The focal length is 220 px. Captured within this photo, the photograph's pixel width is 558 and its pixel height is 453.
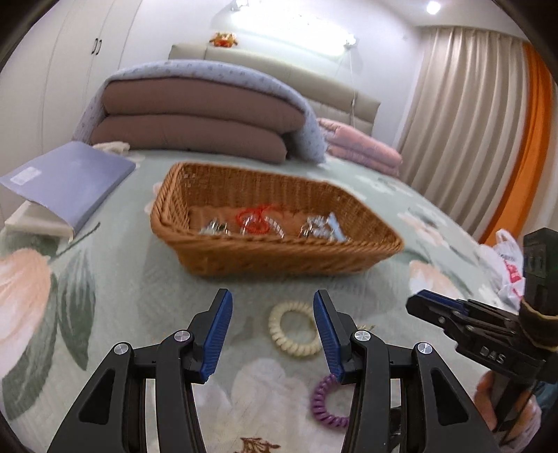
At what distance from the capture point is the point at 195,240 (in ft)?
0.468

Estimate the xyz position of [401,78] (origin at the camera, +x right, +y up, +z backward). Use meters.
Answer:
(1.383, 1.749, -1.546)

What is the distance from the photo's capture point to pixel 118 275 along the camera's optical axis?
0.167 metres

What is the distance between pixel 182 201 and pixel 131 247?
87 millimetres

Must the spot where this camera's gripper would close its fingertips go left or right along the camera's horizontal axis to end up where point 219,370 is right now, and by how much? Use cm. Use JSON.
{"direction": "left", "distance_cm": 4.0}

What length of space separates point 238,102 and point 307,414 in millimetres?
666

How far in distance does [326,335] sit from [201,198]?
261 mm

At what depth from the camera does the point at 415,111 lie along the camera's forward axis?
5.378 ft

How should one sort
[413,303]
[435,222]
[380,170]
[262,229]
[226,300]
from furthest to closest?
1. [380,170]
2. [435,222]
3. [262,229]
4. [413,303]
5. [226,300]

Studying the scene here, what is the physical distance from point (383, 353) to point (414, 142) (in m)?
2.397

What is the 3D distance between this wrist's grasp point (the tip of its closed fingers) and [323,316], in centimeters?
4.3

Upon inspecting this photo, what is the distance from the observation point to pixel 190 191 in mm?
282

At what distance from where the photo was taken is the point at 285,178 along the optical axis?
1.083 ft

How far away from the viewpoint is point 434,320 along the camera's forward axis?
0.131 meters

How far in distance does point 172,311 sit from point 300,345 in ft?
0.364

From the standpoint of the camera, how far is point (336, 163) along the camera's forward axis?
3.280 ft

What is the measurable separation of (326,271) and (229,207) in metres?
0.164

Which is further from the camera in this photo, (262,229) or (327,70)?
(327,70)

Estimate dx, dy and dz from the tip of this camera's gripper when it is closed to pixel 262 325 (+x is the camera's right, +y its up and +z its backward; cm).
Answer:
(-1.1, -4.0, -4.5)

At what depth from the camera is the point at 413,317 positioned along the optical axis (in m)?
0.224

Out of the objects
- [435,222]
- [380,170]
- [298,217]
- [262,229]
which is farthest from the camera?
[380,170]

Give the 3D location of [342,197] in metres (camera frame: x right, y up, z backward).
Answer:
(0.117, 0.071, -0.356)

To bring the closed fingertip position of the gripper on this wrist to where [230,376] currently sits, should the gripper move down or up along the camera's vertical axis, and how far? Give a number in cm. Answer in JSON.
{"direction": "down", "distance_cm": 6.4}

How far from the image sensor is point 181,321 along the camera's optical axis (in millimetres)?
156

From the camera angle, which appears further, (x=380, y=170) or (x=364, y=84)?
(x=364, y=84)

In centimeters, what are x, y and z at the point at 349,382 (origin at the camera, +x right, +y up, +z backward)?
(2.7, -5.2, -6.2)

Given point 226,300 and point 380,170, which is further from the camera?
point 380,170
